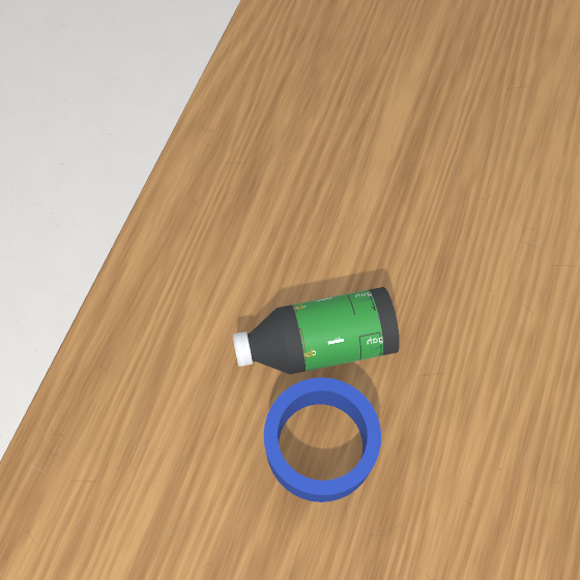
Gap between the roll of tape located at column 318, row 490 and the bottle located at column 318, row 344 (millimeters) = 13
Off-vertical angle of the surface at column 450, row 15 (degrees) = 90
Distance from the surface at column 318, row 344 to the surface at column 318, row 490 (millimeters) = 123
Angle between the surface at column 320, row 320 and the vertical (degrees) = 87
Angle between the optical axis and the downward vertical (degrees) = 23
